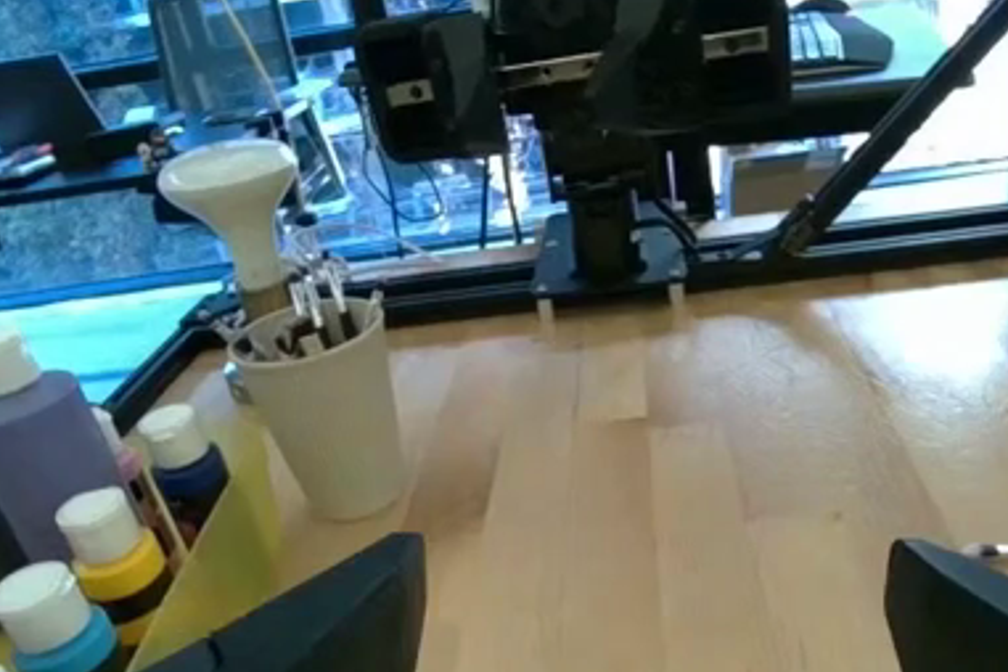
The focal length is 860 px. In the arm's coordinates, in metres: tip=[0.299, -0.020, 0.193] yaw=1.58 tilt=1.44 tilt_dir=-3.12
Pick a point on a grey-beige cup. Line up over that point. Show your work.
Grey-beige cup: at (321, 398)
Going straight down, the gripper lands: below the image
Error right in the image: about -0.156 m
Error up in the image: about 0.309 m
Image right, in the arm's axes = (cos(yaw), sin(yaw)) = (cos(1.58), sin(1.58)) = (-0.009, 1.000)
Image up, in the arm's axes = (-sin(yaw), cos(yaw)) = (-1.000, -0.009)
Move = error right * image right + error up * image up = -0.156 * (-0.009, 1.000) + 0.309 * (-1.000, -0.009) = (-0.308, -0.159) m
Goal = tip + move = (0.299, -0.020) + (-0.308, -0.159) = (-0.009, -0.179) m
Distance to move = sqrt((-0.308)^2 + (-0.159)^2) = 0.347 m
Lined up before moving (within 0.02 m)? 0.347 >= 0.02, so no
